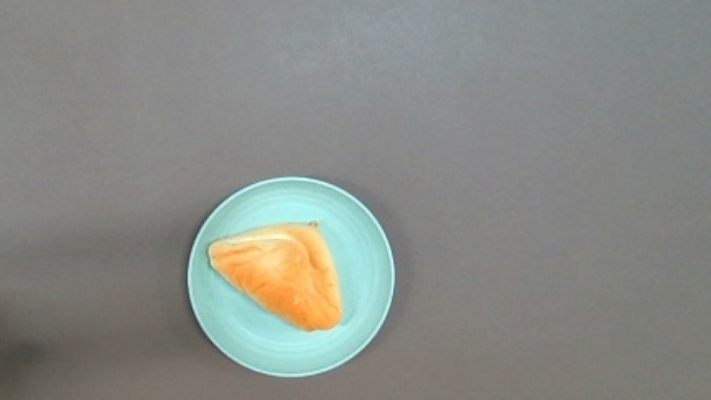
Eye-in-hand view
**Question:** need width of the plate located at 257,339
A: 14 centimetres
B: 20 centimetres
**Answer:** B

